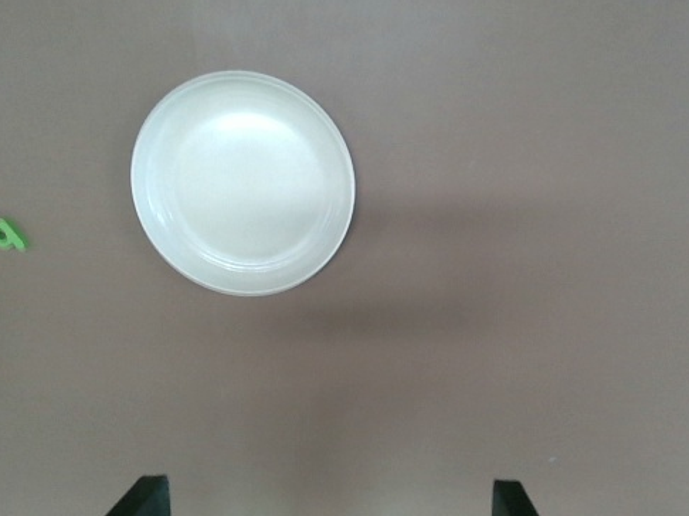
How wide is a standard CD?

A standard CD is 12 centimetres in diameter.

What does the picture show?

An empty white plate sits on a plain brownish-grey surface, with a small green object at the left edge and two dark gripper tips at the bottom.

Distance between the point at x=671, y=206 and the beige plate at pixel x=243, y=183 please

around 409 mm

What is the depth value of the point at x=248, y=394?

around 580 mm

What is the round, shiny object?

An empty plate

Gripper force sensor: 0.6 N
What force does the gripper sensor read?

The gripper force sensor reads 0.6 N.

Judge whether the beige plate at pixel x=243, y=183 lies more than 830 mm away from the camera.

no

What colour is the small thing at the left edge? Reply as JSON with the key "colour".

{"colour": "green"}

